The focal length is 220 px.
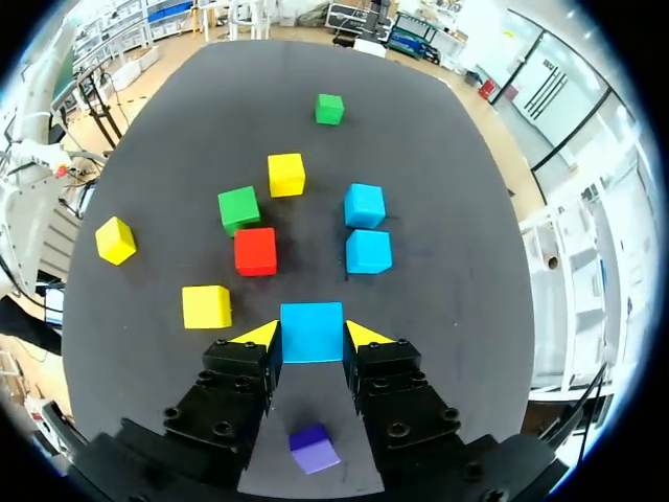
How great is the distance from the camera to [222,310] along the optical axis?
0.141 m

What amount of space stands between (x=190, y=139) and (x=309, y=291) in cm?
23.0

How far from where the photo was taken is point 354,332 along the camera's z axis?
88 mm

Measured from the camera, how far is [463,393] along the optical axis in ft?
0.527

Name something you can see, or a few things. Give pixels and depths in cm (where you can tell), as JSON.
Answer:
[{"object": "blue cube", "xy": [312, 331], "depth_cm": 9.9}, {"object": "purple cube", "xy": [314, 448]}]

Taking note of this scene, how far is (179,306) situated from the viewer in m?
0.157

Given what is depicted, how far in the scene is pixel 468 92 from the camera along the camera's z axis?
228.2cm

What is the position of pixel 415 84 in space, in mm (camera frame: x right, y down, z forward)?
(214, -359, 369)

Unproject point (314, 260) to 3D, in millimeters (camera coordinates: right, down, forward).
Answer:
(-5, 15, 191)

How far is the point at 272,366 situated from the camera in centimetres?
7.6

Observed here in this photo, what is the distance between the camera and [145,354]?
0.133m

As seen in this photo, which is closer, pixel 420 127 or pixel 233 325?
pixel 233 325

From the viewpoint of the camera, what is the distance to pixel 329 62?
338 mm

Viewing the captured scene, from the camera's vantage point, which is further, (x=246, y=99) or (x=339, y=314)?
(x=246, y=99)

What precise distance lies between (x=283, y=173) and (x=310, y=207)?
43 mm

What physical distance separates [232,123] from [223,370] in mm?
273

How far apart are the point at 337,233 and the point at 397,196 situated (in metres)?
0.087

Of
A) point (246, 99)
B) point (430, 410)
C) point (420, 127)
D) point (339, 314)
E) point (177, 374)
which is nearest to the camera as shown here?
point (430, 410)
